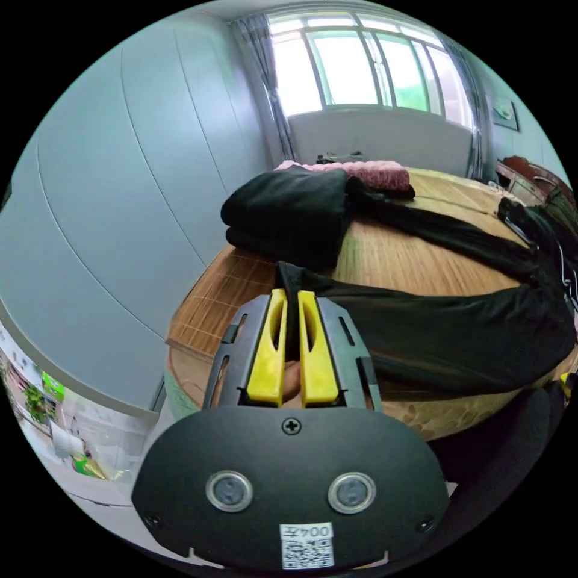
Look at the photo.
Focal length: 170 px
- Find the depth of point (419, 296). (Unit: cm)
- 26.8 cm
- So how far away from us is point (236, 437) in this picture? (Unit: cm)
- 4.2 cm
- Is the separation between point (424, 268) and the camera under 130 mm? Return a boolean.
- false
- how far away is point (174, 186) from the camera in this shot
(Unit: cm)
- 75.9 cm
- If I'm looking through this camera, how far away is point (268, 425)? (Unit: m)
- 0.046 m
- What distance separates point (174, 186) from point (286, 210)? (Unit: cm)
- 96.2 cm
